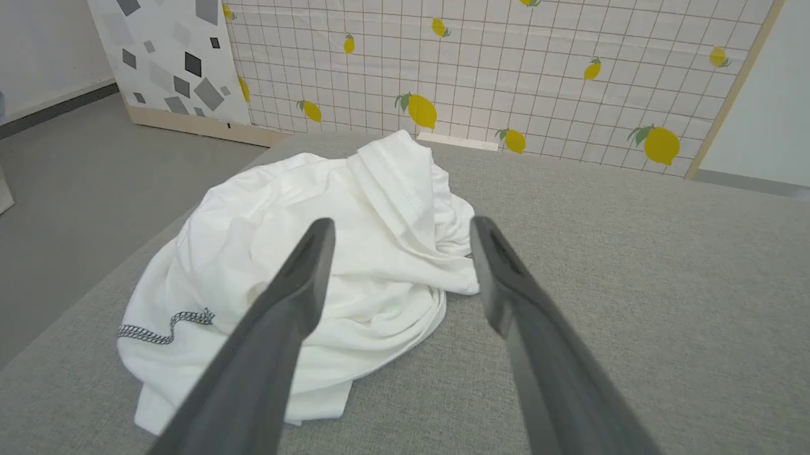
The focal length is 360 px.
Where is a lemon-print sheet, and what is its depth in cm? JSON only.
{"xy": [561, 56], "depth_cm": 79.8}
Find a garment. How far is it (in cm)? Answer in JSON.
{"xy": [378, 190], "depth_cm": 23.9}
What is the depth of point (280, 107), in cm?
111.3
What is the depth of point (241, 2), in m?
0.956
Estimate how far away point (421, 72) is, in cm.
91.8
